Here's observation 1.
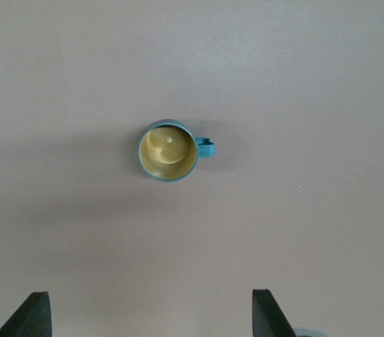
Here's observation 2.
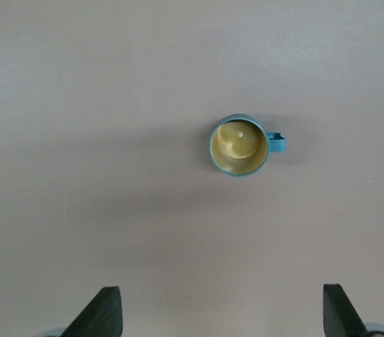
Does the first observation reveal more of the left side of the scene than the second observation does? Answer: No
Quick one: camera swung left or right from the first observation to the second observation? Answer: Left
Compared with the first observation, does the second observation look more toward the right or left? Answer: Left
